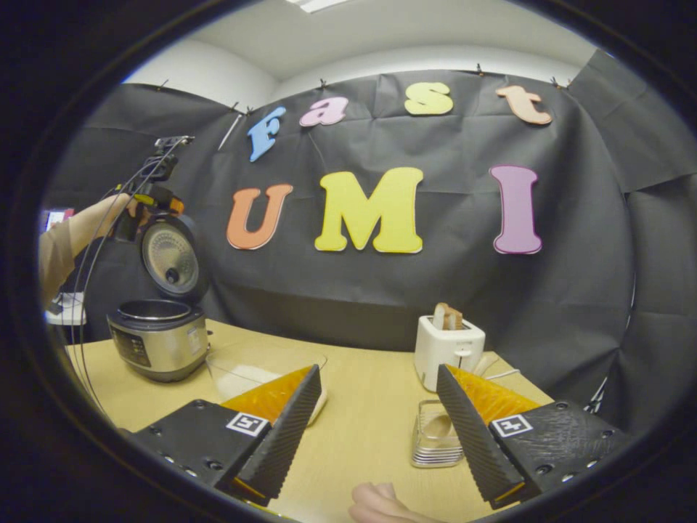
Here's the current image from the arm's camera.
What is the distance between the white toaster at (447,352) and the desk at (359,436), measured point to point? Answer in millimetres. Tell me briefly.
Approximately 240 mm.

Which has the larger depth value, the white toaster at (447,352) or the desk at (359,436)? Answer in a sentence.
I think the white toaster.

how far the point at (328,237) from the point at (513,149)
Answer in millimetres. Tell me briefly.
Best guess: 696 mm.

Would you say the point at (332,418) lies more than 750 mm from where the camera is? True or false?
False

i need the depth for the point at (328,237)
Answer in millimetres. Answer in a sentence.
I'd estimate 774 mm.

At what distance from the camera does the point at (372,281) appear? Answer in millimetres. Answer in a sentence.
The camera is 702 mm from the point at (372,281).

